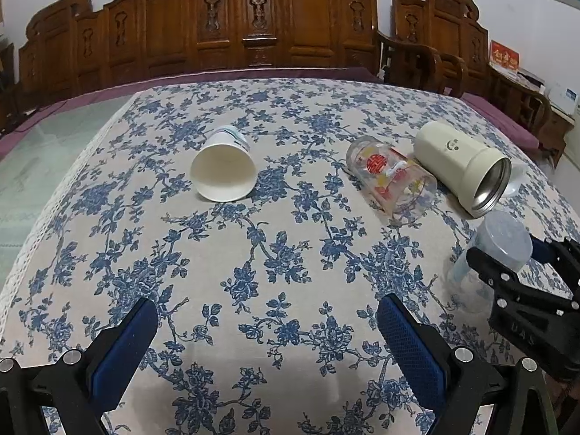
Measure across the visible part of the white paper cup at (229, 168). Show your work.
Real span ≈ 6.9 cm
Edge pixels: (200, 149), (254, 185)
Span in the image = √((254 − 200)² + (185 − 149)²) = 65 px
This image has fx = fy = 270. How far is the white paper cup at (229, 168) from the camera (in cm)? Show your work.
Depth = focal length × real span ÷ span in the image = 270 × 6.9 ÷ 65 = 28.7 cm
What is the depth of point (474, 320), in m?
0.188
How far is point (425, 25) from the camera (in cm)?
101.1
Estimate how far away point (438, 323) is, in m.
0.192
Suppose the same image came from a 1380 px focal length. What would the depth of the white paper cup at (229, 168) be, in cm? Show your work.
Depth = focal length × real span ÷ span in the image = 1380 × 6.9 ÷ 65 = 146.5 cm
